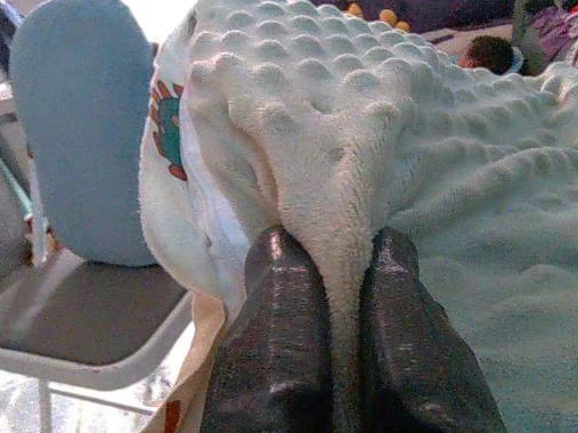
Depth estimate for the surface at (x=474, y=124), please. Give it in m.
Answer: Approx. 0.149 meters
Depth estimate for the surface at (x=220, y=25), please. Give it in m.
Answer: Approx. 0.169 meters
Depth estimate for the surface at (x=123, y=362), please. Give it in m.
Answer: Approx. 0.635 meters
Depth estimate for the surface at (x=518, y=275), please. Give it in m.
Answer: Approx. 0.106 meters
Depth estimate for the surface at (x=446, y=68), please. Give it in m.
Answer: Approx. 0.174 meters
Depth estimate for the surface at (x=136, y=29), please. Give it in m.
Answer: Approx. 0.716 meters
